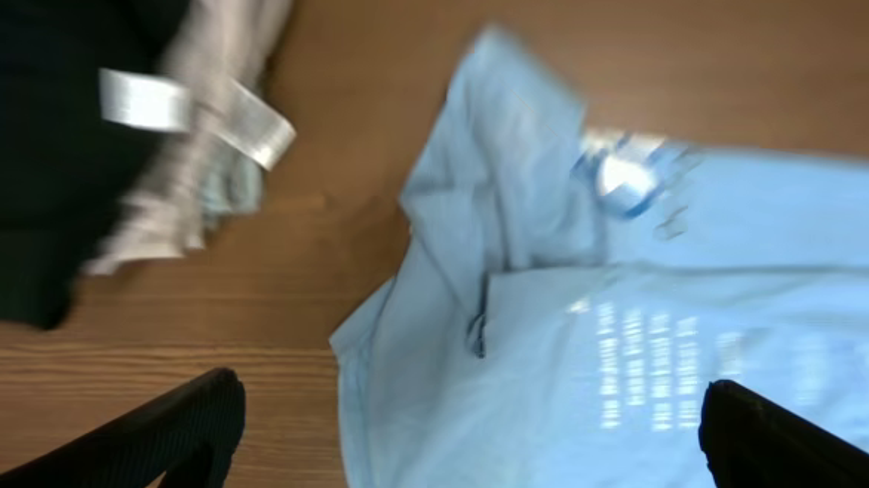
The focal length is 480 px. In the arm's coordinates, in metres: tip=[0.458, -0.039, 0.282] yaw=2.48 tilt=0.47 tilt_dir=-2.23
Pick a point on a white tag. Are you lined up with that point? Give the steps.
White tag: at (146, 101)
Going straight down, the gripper lands at: (475, 275)
Error right in the image ≈ -0.181 m
Error up in the image ≈ 0.104 m
Image right, in the arm's axes = (cos(yaw), sin(yaw)) = (cos(2.48), sin(2.48)) = (-0.789, 0.614)
Image up, in the arm's axes = (-sin(yaw), cos(yaw)) = (-0.614, -0.789)
Move = error right × image right + error up × image up = -0.181 × (-0.789, 0.614) + 0.104 × (-0.614, -0.789) = (0.079, -0.193) m
New position = tip + move = (0.458, -0.039) + (0.079, -0.193) = (0.537, -0.232) m
Distance to move = √(0.079² + (-0.193)²) = 0.209 m
Lined up (within 0.02 m)? 0.209 ≥ 0.02, so no
